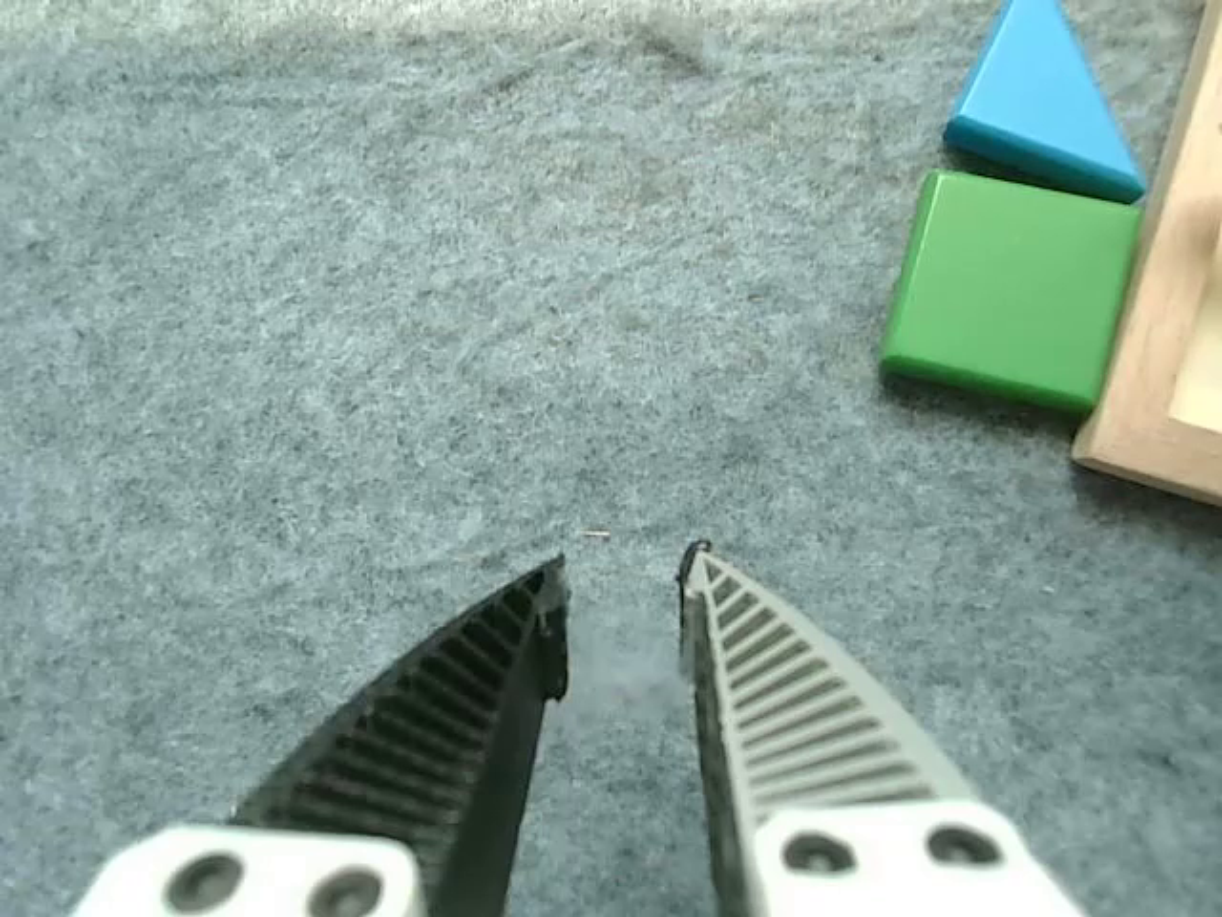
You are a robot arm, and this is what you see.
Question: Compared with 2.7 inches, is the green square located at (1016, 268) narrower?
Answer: Yes

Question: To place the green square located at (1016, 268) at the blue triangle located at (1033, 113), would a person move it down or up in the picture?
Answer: up

